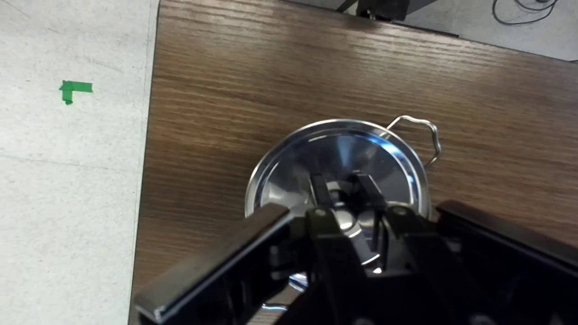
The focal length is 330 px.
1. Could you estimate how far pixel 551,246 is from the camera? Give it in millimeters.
Estimated at 103 millimeters.
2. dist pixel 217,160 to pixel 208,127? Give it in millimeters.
Estimated: 21 millimeters.
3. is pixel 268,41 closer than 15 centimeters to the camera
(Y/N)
N
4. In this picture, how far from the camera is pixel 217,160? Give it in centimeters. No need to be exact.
Roughly 21 centimeters.
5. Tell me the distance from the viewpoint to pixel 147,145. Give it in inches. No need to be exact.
The depth is 8 inches.
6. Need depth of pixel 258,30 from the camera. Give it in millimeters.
Roughly 199 millimeters.
